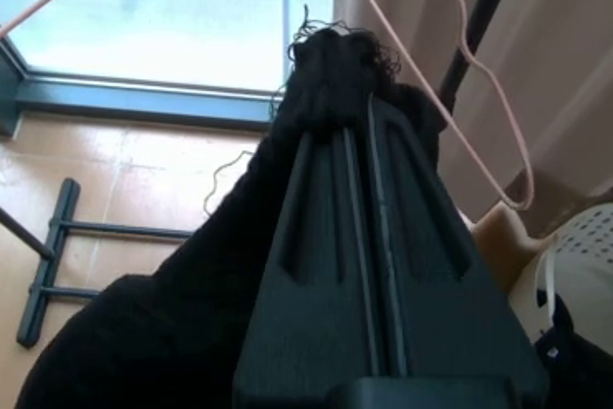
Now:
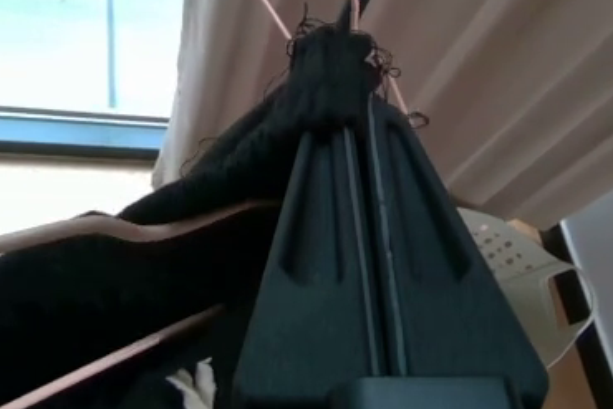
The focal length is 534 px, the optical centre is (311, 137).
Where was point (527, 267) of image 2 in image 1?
out of view
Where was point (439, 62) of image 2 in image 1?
[610, 46]
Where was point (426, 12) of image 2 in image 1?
out of view
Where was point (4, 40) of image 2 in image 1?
[186, 25]
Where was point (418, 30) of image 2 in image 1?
[584, 12]
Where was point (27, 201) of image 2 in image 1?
[203, 168]
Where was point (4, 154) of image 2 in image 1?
[186, 126]
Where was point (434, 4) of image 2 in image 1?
out of view
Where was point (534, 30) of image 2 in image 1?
out of view
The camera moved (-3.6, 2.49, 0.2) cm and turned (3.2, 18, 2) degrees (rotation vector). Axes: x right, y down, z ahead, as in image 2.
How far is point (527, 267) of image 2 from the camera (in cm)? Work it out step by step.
In image 1: out of view, so can't triangulate
Estimated depth ≈ 123.7 cm
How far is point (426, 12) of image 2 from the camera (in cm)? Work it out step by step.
In image 1: out of view, so can't triangulate
Estimated depth ≈ 76.2 cm
